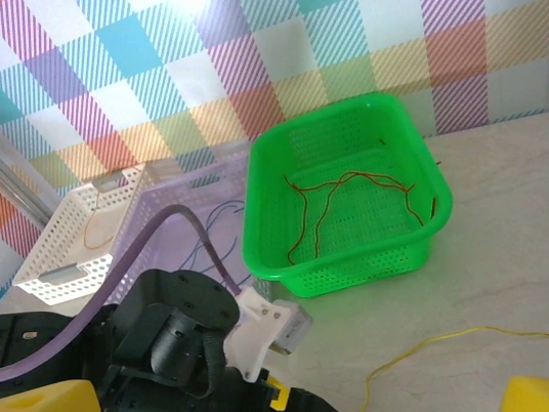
Query: How far do you reckon the white basket at [62, 271] is from the green basket at [365, 220]?
Result: 510 mm
Query: teleop here, will the green basket at [365, 220] fit between the pads at 600 mm open? Reply YES or NO.
Result: YES
Query: Which one is farther, camera-wise: the lilac basket at [212, 190] or the green basket at [365, 220]?
Result: The lilac basket
